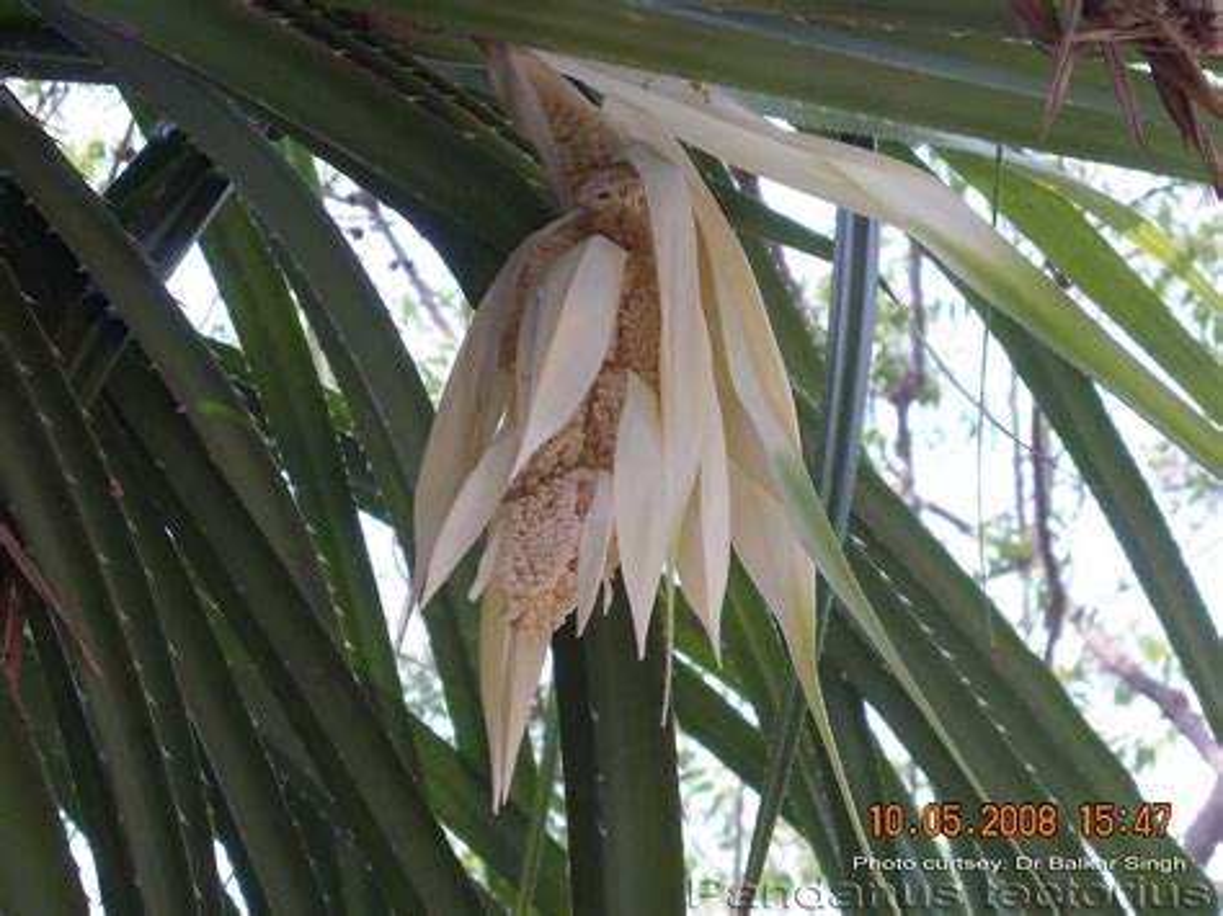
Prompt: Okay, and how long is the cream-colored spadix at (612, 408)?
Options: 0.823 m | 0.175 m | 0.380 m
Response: 0.380 m

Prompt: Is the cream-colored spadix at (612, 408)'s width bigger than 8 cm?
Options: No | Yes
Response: Yes

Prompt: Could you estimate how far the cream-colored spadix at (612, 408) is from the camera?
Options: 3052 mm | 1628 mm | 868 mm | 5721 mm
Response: 1628 mm

